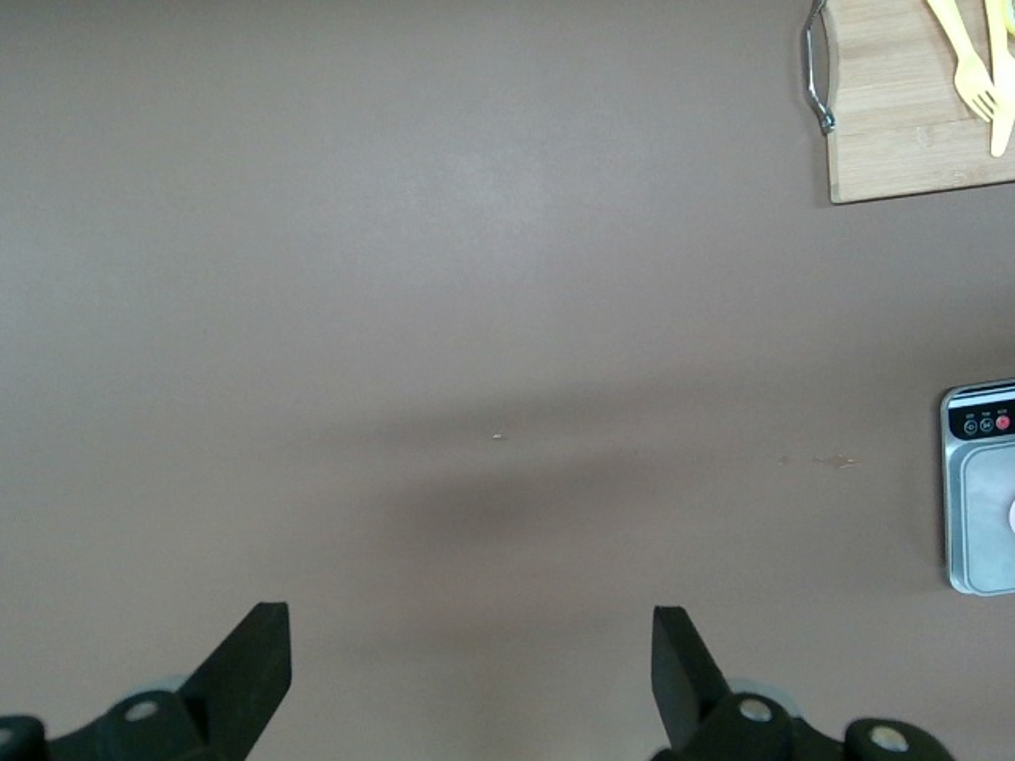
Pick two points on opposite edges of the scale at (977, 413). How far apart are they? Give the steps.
Actual size ≈ 19.3 cm
Edges: (977, 386), (977, 593)
Size in the image = 593 − 386 = 207 px
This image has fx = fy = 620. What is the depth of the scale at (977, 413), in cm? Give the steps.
Distance = focal length × actual size ÷ size in the image = 620 × 19.3 ÷ 207 = 57.8 cm
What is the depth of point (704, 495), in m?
0.58
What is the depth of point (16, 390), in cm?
55.9
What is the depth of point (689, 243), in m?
0.54
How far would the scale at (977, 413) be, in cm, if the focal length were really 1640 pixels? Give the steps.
Distance = focal length × actual size ÷ size in the image = 1640 × 19.3 ÷ 207 = 152.9 cm
